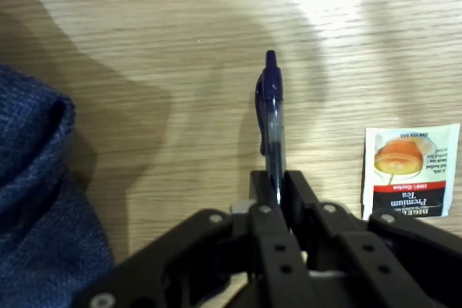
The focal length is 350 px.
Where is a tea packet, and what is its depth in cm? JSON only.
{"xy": [409, 154], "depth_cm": 22.2}
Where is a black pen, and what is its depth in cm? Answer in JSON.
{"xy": [269, 87], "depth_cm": 16.7}
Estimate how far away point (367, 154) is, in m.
0.224
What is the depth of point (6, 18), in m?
0.209
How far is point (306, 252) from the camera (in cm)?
13.6
